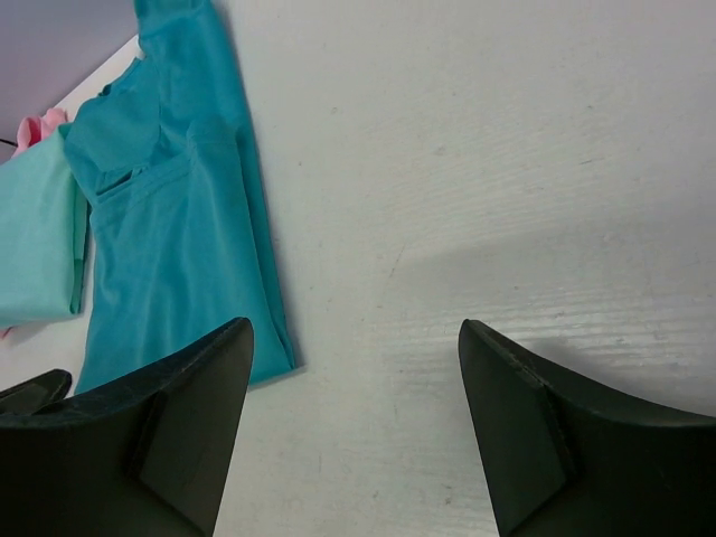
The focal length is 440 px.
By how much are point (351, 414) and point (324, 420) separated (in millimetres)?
18

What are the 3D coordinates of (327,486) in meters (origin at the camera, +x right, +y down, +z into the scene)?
(-0.014, 0.109, 0.218)

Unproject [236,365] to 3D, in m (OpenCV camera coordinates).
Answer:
(-0.036, 0.029, 0.131)

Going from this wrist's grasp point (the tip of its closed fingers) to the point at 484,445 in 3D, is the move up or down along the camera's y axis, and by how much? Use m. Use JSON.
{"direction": "down", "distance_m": 0.029}

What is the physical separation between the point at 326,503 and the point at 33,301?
0.38 metres

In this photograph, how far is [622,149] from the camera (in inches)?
6.60

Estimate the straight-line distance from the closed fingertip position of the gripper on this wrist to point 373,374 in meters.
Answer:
0.07

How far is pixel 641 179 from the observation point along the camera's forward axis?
0.530ft

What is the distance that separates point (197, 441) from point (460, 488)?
0.401ft

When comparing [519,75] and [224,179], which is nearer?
[519,75]

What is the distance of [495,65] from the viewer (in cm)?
20.8

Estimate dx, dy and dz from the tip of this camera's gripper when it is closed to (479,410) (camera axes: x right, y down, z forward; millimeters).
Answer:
(37, 21, -28)

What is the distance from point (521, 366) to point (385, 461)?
127 millimetres

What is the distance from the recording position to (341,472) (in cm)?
21.4

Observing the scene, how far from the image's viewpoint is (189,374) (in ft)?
0.32

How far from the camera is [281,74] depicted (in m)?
0.31

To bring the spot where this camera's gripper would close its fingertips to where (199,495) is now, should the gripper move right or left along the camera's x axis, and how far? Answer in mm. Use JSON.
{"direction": "left", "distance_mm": 33}

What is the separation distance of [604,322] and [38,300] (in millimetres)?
479

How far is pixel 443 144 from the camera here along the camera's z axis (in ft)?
0.71

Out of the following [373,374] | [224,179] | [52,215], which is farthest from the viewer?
[52,215]

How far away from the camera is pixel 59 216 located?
17.22 inches

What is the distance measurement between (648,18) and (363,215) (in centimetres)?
14.8

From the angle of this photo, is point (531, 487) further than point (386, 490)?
No

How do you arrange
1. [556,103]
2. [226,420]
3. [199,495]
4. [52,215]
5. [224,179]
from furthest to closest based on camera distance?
[52,215], [224,179], [556,103], [226,420], [199,495]

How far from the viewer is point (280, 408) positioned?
0.25 meters

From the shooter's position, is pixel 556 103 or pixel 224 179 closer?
pixel 556 103

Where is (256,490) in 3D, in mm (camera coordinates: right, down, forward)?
(-56, 125, 245)
